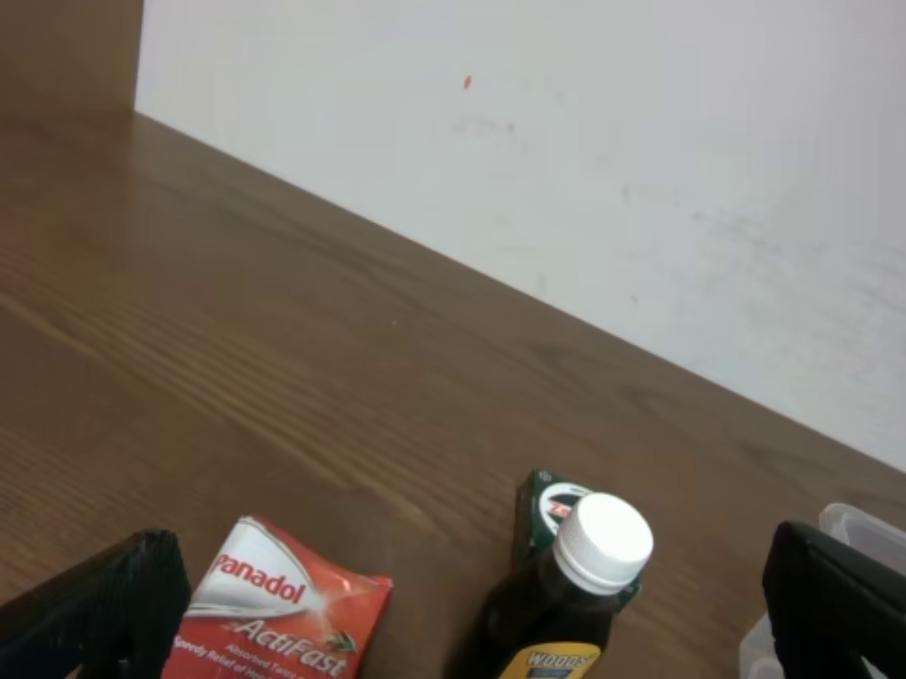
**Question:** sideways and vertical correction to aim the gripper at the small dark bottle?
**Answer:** Right: 3 cm, down: 11 cm.

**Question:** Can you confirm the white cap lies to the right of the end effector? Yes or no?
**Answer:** Yes.

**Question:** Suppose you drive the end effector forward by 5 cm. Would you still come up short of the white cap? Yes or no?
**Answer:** Yes.

